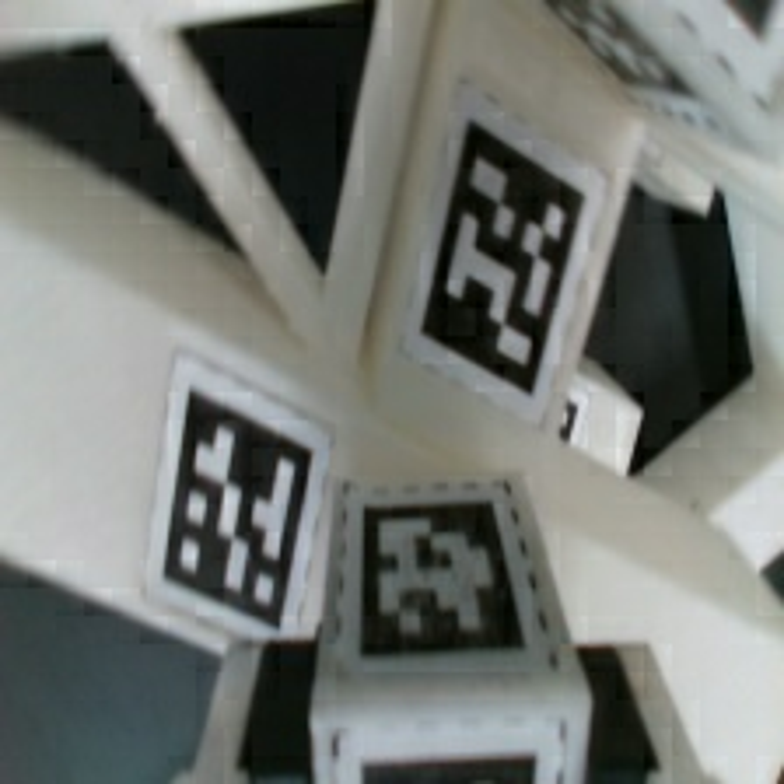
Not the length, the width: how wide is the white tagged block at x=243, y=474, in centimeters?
Somewhere near 2.6 cm.
